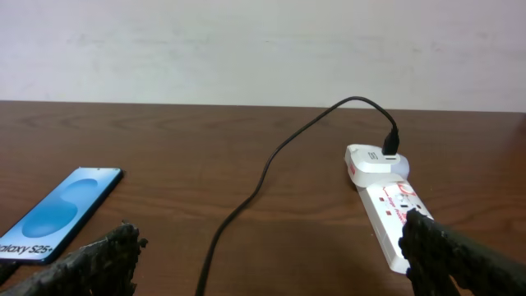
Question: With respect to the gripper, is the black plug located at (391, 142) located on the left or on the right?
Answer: Going by the photo, right.

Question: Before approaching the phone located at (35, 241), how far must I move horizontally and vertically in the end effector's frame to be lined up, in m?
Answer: The in-plane displacement from the gripper axis to the phone located at (35, 241) amounts to 0.240 m to the left and 0.137 m down.

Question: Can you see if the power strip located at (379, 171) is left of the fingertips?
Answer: No.

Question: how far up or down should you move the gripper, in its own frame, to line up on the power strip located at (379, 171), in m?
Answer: The up/down offset of the power strip located at (379, 171) from the tool axis, in the gripper's frame, is 0.090 m down.

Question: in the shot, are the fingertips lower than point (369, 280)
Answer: No.

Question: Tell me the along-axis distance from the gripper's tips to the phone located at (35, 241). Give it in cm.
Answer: 14.1 cm from the fingertips.

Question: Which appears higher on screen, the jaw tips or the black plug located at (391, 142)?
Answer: The black plug located at (391, 142) is higher in the 2D image.

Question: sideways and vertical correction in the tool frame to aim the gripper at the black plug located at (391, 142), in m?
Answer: The in-plane displacement from the gripper axis to the black plug located at (391, 142) amounts to 0.161 m to the right and 0.060 m down.

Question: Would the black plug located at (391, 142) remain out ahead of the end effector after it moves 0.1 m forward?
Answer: Yes.

